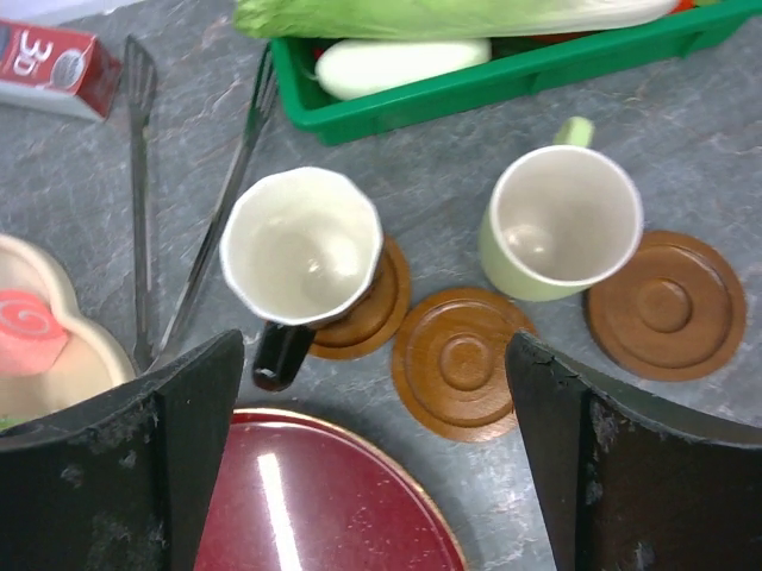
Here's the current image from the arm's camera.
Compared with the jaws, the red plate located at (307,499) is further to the left in the image.
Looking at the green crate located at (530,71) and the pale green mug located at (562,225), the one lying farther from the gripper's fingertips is the green crate.
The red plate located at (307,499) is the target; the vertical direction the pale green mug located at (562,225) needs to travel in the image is down.
